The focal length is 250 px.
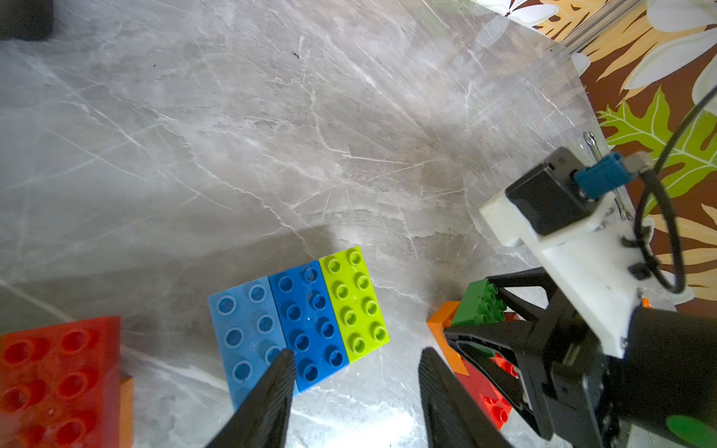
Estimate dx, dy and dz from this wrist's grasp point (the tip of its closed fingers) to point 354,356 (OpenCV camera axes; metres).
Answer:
(-0.001, 0.028, 0.060)

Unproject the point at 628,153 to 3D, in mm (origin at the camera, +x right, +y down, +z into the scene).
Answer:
(590, -137, 546)

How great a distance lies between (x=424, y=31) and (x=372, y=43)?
106mm

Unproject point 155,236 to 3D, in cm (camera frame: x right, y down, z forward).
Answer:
(-12.9, 0.9, 16.1)

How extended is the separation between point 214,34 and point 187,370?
0.801 feet

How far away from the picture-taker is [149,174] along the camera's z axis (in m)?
0.169

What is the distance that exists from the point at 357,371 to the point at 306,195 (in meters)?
0.137

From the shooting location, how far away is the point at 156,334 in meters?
0.149

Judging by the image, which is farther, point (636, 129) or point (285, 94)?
point (636, 129)

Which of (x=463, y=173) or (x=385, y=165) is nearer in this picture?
(x=385, y=165)

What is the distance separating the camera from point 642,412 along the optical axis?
0.117 metres

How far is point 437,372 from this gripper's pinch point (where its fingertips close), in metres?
0.030

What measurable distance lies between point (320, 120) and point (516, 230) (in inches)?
7.25

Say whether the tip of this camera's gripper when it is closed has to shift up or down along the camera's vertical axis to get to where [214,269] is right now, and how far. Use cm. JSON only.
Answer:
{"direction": "up", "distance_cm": 2.0}

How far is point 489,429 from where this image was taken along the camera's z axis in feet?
0.198

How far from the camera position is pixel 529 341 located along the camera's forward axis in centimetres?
14.1

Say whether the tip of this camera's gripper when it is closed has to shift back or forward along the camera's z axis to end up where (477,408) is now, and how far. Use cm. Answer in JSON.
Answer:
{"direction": "back", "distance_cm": 2.9}

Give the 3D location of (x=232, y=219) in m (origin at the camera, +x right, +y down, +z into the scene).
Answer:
(-0.091, -0.001, 0.183)

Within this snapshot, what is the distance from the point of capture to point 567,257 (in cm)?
12.6

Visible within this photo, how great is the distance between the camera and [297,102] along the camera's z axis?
234mm

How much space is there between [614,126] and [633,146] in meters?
0.056

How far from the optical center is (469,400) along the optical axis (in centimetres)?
6.9

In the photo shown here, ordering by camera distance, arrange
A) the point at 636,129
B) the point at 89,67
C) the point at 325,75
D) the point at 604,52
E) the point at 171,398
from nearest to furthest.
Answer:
the point at 171,398, the point at 89,67, the point at 325,75, the point at 636,129, the point at 604,52

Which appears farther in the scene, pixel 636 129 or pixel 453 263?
pixel 636 129

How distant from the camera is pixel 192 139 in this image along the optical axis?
0.611 feet

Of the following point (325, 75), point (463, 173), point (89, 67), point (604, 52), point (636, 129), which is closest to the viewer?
point (89, 67)

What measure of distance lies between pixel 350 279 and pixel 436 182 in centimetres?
16.8
